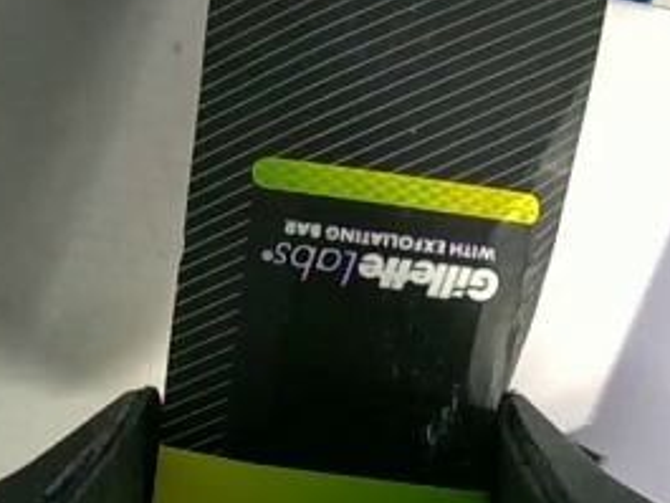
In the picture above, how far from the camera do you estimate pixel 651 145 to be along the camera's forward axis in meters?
0.62

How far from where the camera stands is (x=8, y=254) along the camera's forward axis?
216 millimetres

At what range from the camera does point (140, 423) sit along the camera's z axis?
0.423 ft

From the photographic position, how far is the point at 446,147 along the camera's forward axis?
133mm

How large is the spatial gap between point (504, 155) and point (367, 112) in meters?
0.02

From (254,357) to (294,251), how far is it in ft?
0.05

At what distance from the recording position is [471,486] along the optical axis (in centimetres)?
13.7

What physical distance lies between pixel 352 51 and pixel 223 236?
0.03 m

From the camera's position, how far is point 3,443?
0.774 ft

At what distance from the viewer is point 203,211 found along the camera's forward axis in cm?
13.4

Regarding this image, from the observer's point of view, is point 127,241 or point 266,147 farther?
point 127,241

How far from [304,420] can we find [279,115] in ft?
0.14

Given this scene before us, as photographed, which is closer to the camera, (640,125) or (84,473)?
(84,473)

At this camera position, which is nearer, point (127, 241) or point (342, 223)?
point (342, 223)

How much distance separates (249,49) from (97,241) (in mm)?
115

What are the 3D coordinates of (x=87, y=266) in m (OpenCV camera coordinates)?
(-0.058, 0.004, 0.237)

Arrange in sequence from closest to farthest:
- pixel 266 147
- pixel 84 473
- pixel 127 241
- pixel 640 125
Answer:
pixel 84 473 → pixel 266 147 → pixel 127 241 → pixel 640 125

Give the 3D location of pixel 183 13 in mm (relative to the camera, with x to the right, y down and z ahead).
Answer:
(-35, -54, 232)

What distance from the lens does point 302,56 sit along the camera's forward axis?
0.13 meters

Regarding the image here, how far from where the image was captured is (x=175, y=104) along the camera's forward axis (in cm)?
24.2

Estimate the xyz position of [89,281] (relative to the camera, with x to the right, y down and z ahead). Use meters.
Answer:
(-0.058, 0.007, 0.240)

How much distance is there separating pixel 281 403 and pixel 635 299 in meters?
0.68

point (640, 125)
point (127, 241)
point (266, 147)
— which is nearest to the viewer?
point (266, 147)
